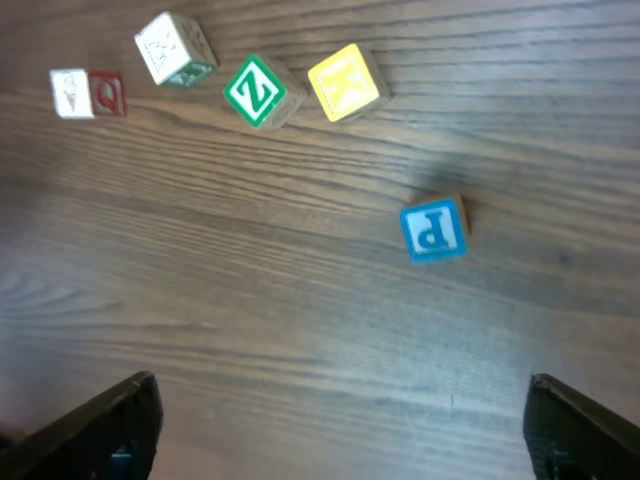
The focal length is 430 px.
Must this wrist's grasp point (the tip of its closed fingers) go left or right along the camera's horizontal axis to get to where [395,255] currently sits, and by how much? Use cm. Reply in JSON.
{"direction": "right", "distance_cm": 4.2}

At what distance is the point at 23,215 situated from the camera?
38.3 cm

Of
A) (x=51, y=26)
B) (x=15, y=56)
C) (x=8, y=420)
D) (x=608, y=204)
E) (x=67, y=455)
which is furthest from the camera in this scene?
(x=8, y=420)

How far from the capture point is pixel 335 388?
305 mm

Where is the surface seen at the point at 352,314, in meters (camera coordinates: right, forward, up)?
(0.022, 0.285, -0.049)

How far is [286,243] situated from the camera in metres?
0.290

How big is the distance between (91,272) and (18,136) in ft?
0.409

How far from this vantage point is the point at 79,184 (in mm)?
348

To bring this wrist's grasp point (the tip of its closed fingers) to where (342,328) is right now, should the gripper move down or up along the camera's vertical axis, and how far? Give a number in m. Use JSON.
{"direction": "down", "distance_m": 0.025}

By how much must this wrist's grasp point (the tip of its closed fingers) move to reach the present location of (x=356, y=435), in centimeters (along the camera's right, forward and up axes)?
(2.2, 21.4, -10.5)

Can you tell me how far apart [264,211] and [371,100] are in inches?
4.31

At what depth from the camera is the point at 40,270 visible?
0.393m

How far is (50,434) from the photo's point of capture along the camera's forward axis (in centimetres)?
6.8

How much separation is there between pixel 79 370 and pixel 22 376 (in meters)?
0.087

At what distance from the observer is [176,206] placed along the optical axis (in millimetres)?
317

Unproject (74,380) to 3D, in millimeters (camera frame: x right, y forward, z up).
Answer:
(-231, 417, -133)

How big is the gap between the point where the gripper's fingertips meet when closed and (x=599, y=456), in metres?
0.049

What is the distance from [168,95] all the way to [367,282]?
0.601ft

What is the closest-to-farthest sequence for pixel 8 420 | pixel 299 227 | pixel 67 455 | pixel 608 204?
pixel 67 455 → pixel 608 204 → pixel 299 227 → pixel 8 420

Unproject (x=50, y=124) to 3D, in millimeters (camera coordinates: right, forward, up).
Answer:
(-210, 344, 90)

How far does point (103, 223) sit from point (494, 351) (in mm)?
302

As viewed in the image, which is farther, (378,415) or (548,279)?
(378,415)

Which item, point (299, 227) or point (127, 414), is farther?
point (299, 227)

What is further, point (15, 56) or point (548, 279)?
point (15, 56)

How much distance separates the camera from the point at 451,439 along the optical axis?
280mm

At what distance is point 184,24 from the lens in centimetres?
25.6

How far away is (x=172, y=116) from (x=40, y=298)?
0.231m
